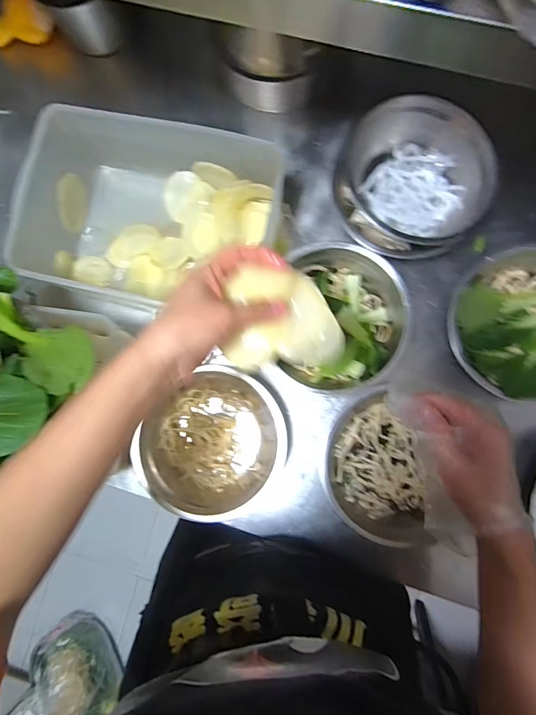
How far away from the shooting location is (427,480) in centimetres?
33.0

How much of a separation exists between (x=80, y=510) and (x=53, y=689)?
4.081ft

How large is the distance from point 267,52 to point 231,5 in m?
0.065

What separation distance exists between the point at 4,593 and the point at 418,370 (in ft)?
1.721

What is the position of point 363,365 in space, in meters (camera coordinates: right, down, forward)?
(0.121, 0.011, 0.497)

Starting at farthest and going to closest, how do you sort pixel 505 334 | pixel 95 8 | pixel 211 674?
pixel 95 8 → pixel 505 334 → pixel 211 674

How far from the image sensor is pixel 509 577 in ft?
1.005

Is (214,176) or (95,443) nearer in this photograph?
(95,443)

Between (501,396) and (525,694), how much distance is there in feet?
0.961

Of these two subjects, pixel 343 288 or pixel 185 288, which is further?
pixel 343 288

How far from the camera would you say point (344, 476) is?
0.509m

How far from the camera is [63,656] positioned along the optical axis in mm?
1140

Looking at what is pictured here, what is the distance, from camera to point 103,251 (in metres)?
0.613

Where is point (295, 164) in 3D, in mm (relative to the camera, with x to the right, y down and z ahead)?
(40, -277, 586)

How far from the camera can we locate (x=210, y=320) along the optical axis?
291mm

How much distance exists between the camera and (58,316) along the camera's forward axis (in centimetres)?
46.7

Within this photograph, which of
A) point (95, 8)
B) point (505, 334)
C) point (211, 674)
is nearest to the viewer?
point (211, 674)

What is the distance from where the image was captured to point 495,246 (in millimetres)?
547

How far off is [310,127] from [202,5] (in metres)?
0.200

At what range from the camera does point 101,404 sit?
0.274 metres

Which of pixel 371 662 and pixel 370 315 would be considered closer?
pixel 371 662

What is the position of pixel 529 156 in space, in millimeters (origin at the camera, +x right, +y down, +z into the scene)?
(357, -273, 553)

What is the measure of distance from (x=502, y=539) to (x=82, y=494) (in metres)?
0.323
